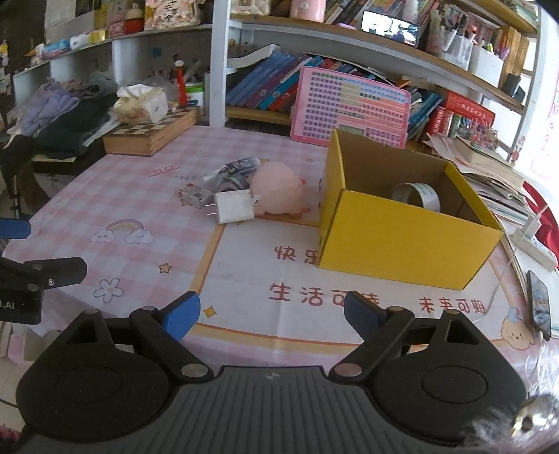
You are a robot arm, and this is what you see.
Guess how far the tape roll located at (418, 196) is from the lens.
The camera is 369 millimeters from the tape roll located at (418, 196).

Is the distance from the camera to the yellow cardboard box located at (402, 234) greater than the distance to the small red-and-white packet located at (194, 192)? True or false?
False

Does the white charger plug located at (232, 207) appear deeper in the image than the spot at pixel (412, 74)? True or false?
False

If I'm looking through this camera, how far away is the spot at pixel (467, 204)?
Approximately 326 millimeters.

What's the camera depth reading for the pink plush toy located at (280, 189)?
I'd estimate 351 millimeters.

